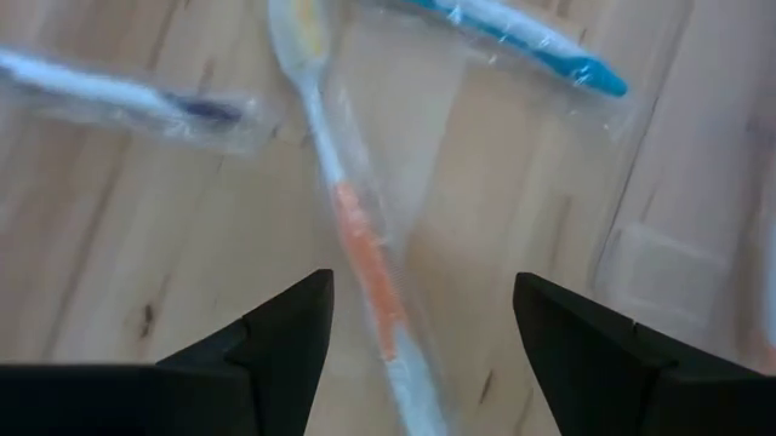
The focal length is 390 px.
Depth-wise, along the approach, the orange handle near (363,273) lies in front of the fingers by 16 mm.
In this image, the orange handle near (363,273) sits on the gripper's left.
